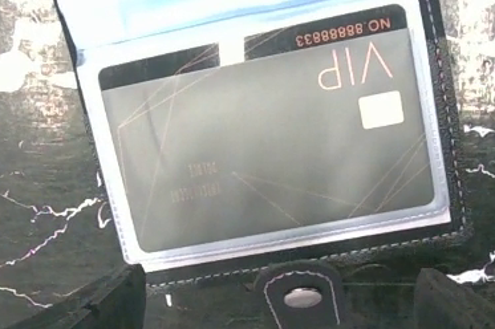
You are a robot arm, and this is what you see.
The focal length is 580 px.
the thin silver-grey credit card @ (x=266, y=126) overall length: 85 mm
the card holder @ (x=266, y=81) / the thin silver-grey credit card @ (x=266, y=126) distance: 12 mm
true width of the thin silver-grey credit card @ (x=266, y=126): 53 mm
